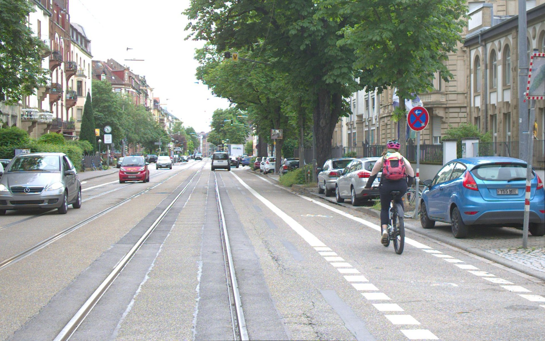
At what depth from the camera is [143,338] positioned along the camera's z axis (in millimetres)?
7983

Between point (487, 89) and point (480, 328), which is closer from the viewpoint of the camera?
point (480, 328)

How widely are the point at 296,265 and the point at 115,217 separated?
10.2m

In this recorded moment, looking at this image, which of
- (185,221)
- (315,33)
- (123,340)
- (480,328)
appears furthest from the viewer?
(315,33)

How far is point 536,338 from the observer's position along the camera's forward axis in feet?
27.6

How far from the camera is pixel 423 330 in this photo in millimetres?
8585

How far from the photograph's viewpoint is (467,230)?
17.5 meters

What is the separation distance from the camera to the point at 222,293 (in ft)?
34.6

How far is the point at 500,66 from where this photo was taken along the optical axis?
53.0 meters

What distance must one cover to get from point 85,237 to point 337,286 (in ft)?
24.4

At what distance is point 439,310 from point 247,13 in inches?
1491

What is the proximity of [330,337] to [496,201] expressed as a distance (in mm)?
9612

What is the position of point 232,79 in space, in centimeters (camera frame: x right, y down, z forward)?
(-286, -651, 7312)

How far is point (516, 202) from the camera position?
56.1 feet

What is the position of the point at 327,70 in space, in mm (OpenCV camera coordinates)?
(2504, -4195, 42553)

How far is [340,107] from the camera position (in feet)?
147

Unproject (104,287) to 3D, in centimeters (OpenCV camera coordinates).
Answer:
(-187, 135, 1094)

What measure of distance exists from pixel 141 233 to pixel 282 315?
9443 mm

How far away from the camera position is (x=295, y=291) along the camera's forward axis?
1085cm

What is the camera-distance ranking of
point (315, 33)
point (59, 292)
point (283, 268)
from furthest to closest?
point (315, 33) > point (283, 268) > point (59, 292)

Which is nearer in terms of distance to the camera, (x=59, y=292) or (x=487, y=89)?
(x=59, y=292)

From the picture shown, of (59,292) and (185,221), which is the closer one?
(59,292)

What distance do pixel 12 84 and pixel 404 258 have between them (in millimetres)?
36198
